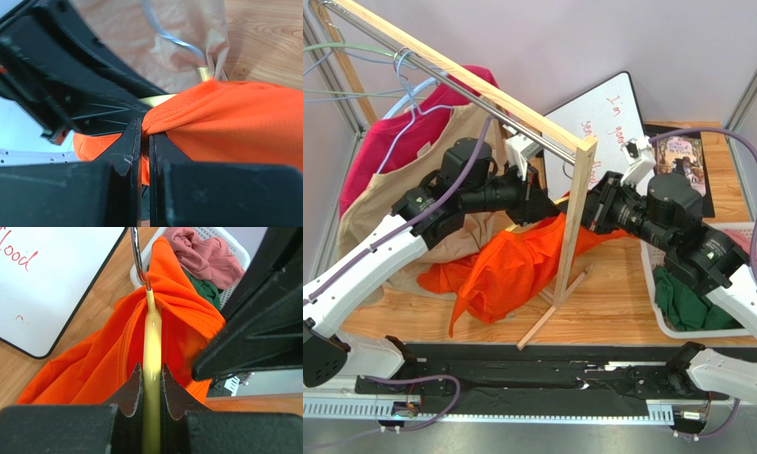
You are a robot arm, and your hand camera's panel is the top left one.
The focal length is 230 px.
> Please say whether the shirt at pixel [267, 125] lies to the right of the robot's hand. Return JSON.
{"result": true}
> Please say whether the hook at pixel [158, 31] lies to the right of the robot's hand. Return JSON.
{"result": true}
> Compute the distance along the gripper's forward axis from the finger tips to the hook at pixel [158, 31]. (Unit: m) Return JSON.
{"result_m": 0.254}
